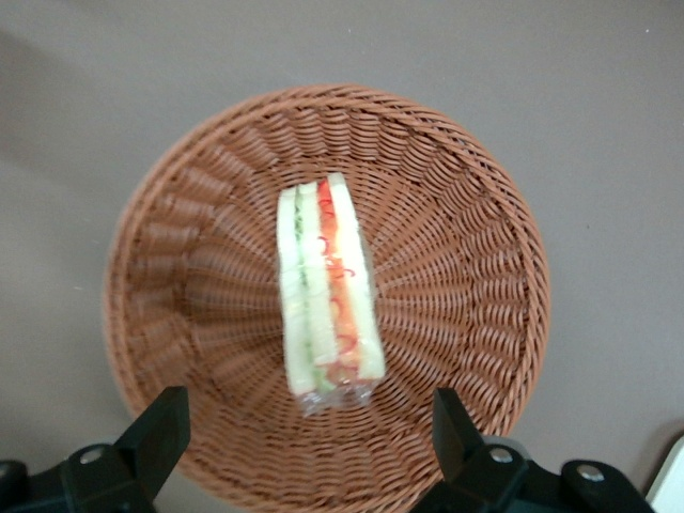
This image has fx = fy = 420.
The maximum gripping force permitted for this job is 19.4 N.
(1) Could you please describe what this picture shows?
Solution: The picture shows a wrapped sandwich with red and green filling lying in a round, brown woven basket on a grey surface, with two black gripper fingers at the lower edge.
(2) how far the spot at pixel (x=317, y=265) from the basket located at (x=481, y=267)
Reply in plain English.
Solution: It comes to 5.4 in.
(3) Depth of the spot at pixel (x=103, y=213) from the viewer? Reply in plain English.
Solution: Depth: 12.2 in.
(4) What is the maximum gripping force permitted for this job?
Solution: The maximum permitted gripping force is 19.4 N.
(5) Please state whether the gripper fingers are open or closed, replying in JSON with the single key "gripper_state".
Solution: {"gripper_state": "open"}
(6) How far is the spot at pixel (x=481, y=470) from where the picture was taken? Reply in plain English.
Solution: It's about 3.9 in away.
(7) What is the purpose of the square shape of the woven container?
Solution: The woven container is round, not square.
